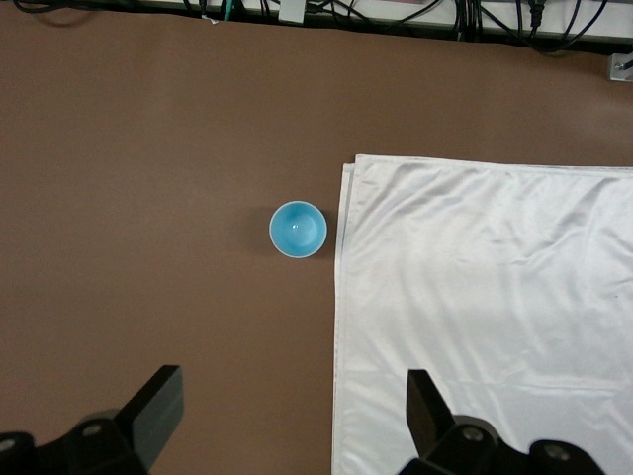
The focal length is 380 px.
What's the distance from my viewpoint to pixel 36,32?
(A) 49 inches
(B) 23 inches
B
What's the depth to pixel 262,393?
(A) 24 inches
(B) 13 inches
A
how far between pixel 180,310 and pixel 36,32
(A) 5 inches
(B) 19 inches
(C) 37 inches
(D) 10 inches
B
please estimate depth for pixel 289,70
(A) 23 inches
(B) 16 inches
A
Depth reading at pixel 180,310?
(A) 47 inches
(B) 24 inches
B
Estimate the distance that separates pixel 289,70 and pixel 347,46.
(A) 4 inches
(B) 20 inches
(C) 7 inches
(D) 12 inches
A
